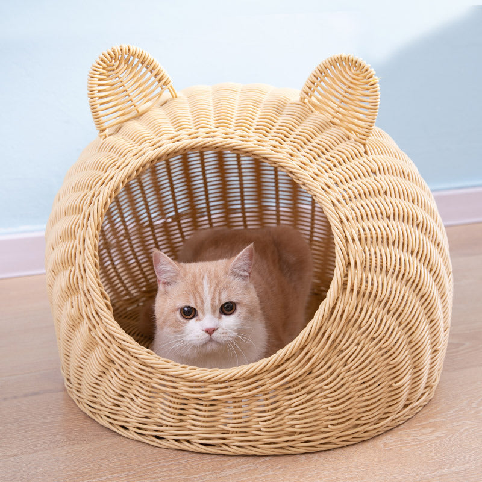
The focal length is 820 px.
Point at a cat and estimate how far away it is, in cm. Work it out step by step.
Location: (230, 296)
Endpoints: (150, 347), (311, 255)
Size in the image = √((311 − 150)² + (347 − 255)²) = 185 px
Actual size ≈ 20.4 cm
Distance = focal length × actual size / size in the image = 820 × 20.4 / 185 = 90.4 cm
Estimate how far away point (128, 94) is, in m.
0.967
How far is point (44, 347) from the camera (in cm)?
111.2
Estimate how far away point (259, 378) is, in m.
0.831
